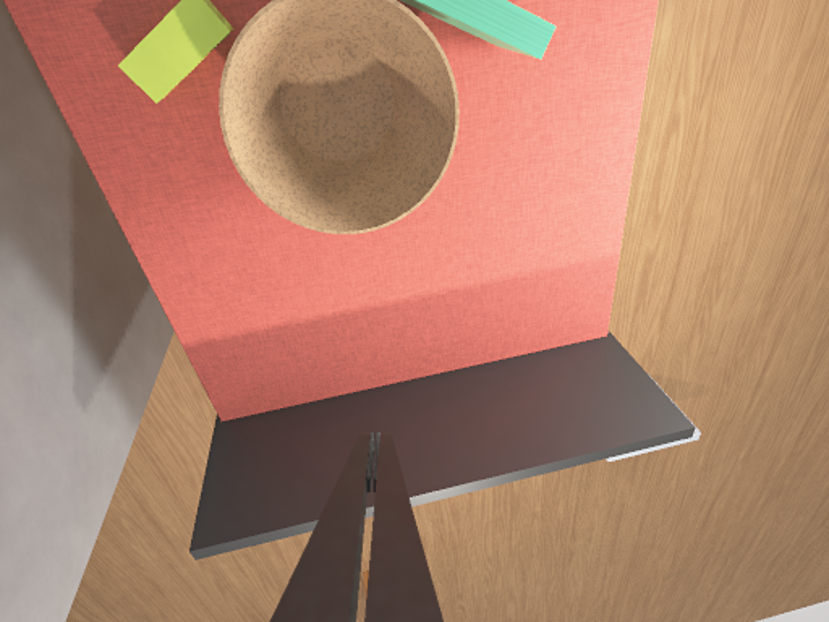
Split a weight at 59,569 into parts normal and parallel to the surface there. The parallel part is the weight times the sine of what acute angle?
90°
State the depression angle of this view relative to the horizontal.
54°
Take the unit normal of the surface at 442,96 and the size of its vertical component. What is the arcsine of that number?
18°
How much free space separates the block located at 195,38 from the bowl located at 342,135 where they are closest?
36 mm
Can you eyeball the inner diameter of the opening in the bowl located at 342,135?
204 mm
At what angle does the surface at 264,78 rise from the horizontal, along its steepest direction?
63°
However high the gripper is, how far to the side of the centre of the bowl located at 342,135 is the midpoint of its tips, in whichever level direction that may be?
33 mm
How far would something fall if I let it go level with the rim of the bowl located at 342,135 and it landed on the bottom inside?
100 mm
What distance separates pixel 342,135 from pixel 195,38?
161 mm
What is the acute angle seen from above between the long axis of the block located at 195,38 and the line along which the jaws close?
37°
